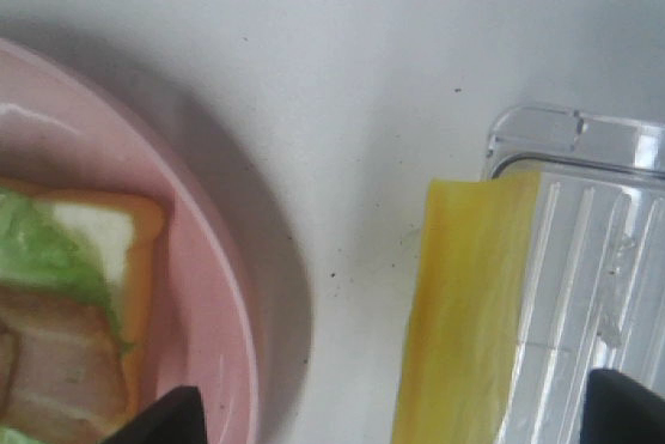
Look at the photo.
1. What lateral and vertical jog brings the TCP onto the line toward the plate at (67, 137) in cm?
Left by 9.9 cm and up by 4.2 cm
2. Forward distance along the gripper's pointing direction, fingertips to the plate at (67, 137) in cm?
9.7 cm
